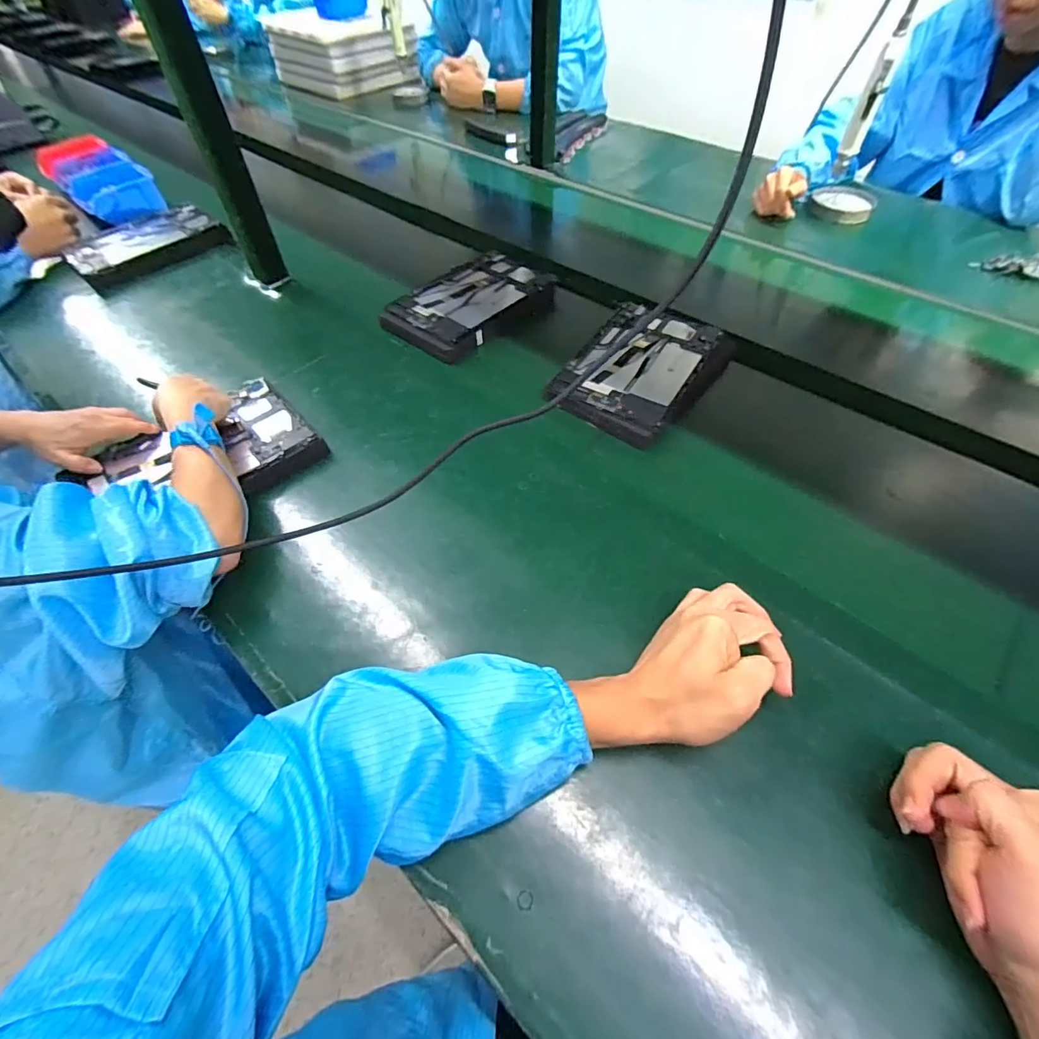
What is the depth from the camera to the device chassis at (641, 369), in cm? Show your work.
Edge pixels: (690, 321), (593, 425)
True span parallel to the image plane ≈ 19.3 cm
Apparent span = √((690 − 593)² + (425 − 321)²) = 142 px
Focal length ≈ 480 px
Depth = focal length × true span / apparent span = 480 × 19.3 / 142 = 65.2 cm
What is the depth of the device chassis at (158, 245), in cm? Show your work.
Edge pixels: (77, 274), (214, 219)
True span parallel to the image plane ≈ 28.0 cm
Apparent span = √((214 − 77)² + (274 − 219)²) = 148 px
Depth = focal length × true span / apparent span = 480 × 28.0 / 148 = 90.8 cm
